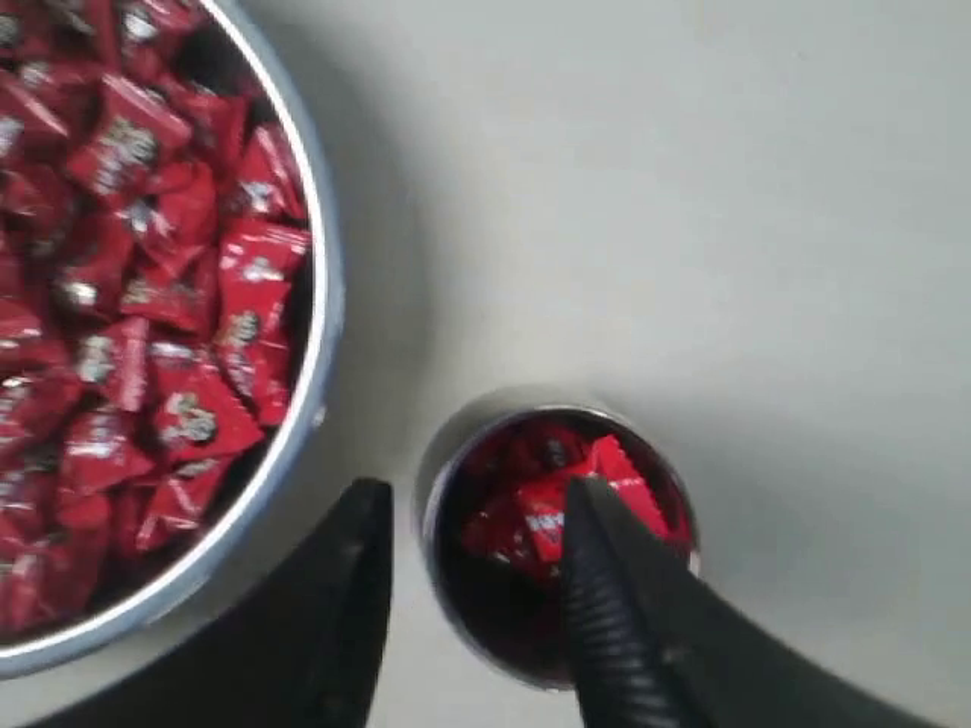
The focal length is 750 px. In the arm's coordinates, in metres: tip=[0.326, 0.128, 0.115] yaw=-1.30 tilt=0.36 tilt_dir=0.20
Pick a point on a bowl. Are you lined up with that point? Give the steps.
Bowl: pixel (234, 44)
Going straight down, the gripper lands at: (468, 462)
Offset right in the picture ≈ -0.069 m
Offset up in the picture ≈ 0.114 m
Picture right, in the arm's axes = (cos(yaw), sin(yaw)) = (cos(-1.30), sin(-1.30)) = (0.267, -0.964)
Picture up, in the arm's axes = (-sin(yaw), cos(yaw)) = (0.964, 0.267)
Move = offset right · picture right + offset up · picture up = -0.069 · (0.267, -0.964) + 0.114 · (0.964, 0.267) = (0.091, 0.097) m
Target = tip + move = (0.326, 0.128) + (0.091, 0.097) = (0.417, 0.225) m
Distance to move = √(0.091² + 0.097²) = 0.133 m
Lined up (within 0.02 m)? 0.133 ≥ 0.02, so no
